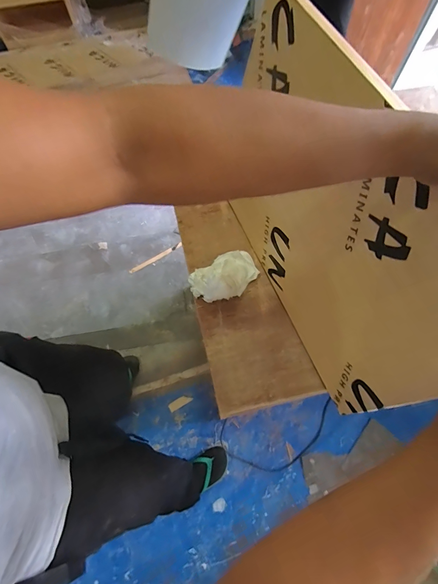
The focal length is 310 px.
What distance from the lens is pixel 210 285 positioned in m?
0.581

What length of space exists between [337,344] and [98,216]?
1.518 meters

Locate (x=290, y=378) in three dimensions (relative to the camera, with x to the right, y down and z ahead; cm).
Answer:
(13.2, 16.0, 56.4)

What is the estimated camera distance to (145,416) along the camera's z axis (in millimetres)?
1258

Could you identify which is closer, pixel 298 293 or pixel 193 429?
pixel 298 293

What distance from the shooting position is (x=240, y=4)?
1230mm

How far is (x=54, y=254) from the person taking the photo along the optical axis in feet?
5.140

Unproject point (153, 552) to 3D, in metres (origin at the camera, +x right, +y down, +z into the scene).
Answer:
(-0.232, 0.925, 1.086)

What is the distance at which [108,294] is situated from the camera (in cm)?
147.9

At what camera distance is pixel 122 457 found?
54.6 cm

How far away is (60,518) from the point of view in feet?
1.414

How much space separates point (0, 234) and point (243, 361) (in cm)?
159.2

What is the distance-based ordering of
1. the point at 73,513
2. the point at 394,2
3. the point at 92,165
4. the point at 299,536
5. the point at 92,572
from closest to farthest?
the point at 92,165, the point at 299,536, the point at 73,513, the point at 92,572, the point at 394,2

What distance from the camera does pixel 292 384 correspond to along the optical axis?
0.562 metres

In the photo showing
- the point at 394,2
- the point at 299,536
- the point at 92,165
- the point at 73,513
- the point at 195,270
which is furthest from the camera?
the point at 394,2

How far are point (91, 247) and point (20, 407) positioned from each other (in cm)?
137.5

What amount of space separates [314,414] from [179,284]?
822mm

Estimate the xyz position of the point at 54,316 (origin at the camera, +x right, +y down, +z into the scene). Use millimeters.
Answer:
(-756, 112, 1411)

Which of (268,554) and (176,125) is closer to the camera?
(176,125)

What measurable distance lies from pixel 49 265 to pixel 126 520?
1.296m

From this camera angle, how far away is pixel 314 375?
56.7 centimetres

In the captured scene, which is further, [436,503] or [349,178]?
[349,178]

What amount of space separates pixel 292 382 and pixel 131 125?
49.4 cm
